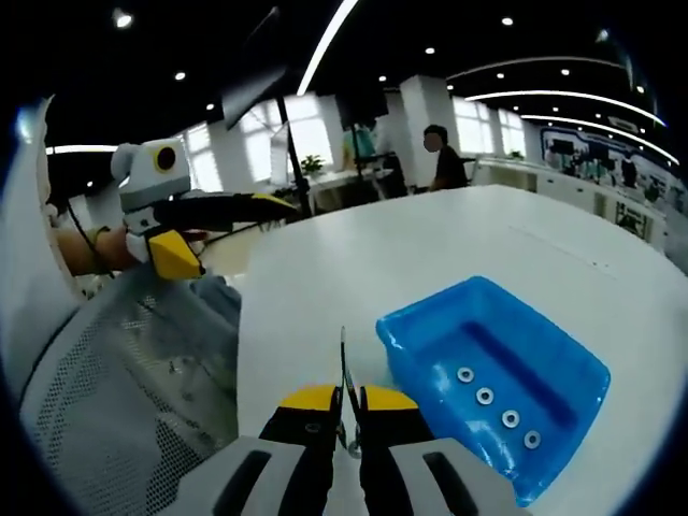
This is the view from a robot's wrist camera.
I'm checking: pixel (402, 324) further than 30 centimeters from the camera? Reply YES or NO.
NO
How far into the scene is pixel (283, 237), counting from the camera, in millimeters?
603 millimeters
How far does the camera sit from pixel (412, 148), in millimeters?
3636 millimeters
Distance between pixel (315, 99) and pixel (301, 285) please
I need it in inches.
176.3 inches
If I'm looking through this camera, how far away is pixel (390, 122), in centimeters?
369.9 centimeters
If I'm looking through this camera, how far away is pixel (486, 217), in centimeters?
49.3 centimeters
